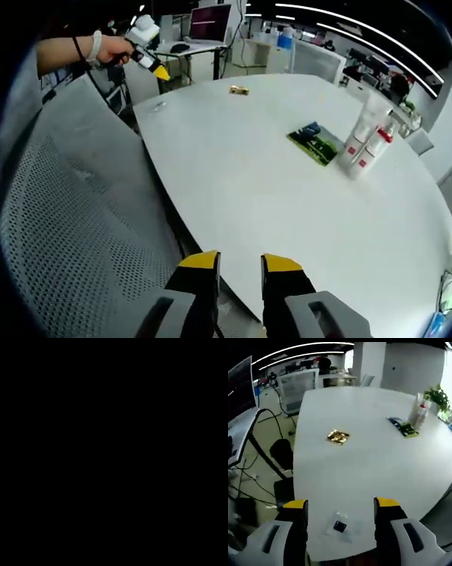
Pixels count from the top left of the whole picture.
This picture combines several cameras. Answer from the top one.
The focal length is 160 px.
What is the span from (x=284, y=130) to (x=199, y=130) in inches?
7.80

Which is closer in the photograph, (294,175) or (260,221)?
(260,221)

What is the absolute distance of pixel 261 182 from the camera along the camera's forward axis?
0.852 ft

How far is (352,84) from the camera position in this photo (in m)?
1.444

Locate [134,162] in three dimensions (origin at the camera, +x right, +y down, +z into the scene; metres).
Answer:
(-0.166, -0.013, 0.257)

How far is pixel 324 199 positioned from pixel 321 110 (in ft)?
1.254

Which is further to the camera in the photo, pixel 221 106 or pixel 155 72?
pixel 221 106

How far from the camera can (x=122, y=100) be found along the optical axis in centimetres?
118.9

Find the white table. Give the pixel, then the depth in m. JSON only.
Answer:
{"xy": [238, 187], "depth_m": 0.252}

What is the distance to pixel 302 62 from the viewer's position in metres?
0.946

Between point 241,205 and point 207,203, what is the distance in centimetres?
5.1

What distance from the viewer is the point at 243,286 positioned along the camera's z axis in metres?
0.157

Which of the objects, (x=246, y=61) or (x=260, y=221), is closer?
(x=260, y=221)

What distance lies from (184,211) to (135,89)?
1.773m

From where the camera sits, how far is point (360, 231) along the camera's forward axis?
0.636 ft

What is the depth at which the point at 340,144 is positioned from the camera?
0.336 meters

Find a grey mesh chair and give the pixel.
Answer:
(77, 217)

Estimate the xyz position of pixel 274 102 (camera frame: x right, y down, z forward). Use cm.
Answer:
(15.0, -21.3, 46.0)

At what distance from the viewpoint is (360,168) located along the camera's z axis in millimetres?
241
